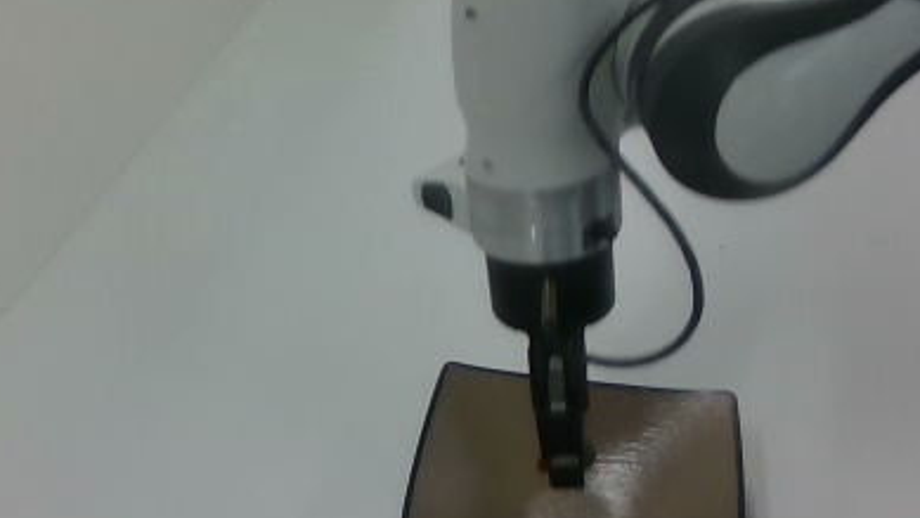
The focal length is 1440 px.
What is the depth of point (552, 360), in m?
0.860
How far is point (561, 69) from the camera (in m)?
0.757
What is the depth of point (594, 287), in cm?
83.9
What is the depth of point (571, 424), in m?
0.854
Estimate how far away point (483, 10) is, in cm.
75.3
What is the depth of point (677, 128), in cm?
70.5
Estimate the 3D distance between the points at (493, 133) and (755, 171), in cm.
14.7
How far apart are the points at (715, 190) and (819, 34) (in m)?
0.090
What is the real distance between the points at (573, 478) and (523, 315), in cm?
13.0
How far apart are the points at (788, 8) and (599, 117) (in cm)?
12.6
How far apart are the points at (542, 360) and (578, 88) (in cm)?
17.5
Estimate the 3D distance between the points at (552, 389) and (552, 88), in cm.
18.8
